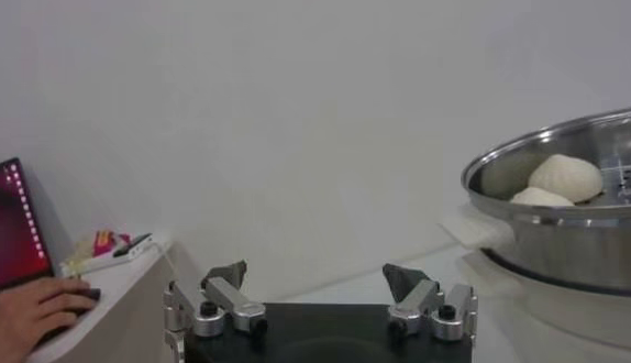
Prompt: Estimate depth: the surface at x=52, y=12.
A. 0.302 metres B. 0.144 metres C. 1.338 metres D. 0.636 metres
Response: D

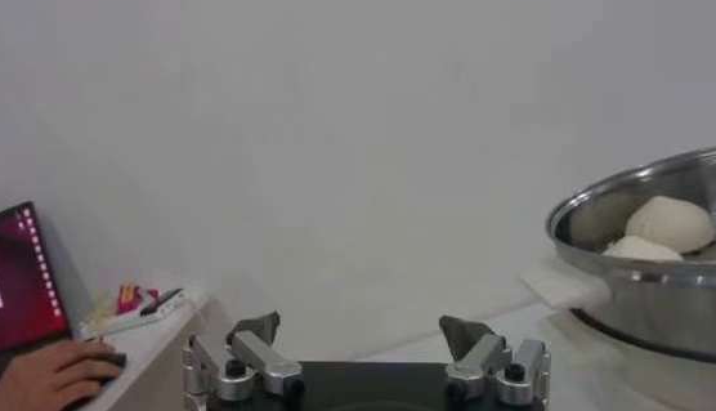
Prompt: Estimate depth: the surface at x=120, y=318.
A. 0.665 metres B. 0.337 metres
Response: A

